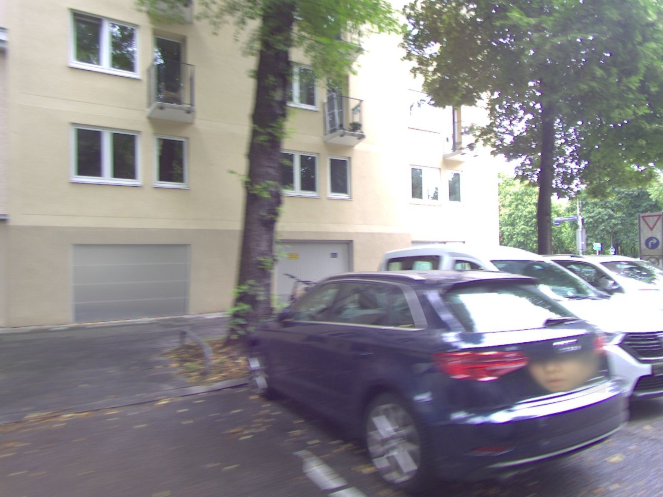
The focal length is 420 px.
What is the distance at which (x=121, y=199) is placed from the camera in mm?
11097

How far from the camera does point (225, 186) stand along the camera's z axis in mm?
12541

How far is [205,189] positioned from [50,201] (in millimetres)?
3775

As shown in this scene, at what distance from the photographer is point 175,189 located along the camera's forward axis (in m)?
11.8

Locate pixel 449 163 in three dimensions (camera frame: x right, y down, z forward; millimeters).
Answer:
(4756, -3324, 17237)

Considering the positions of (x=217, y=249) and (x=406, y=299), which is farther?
(x=217, y=249)

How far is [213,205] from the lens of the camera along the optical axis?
12332 mm

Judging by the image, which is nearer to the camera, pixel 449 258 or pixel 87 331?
pixel 449 258

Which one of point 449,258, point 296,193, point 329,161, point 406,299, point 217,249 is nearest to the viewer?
point 406,299

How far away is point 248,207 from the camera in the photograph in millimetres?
6893

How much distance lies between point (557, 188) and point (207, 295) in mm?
11294

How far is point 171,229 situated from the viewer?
38.5ft

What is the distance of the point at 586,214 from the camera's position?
2200 inches

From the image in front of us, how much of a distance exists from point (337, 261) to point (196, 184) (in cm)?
524

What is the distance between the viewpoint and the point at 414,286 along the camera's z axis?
3031 mm

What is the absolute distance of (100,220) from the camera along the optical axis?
428 inches

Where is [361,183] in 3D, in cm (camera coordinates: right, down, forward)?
(104, -221, 1500)

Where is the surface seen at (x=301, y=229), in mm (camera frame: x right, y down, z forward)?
(-984, -581, 13757)

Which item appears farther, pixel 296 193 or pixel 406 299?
pixel 296 193

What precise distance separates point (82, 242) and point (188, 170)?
3249mm

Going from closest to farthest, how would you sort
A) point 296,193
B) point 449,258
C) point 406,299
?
point 406,299
point 449,258
point 296,193

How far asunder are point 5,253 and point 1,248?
15 cm

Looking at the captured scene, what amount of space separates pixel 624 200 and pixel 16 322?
65.4m
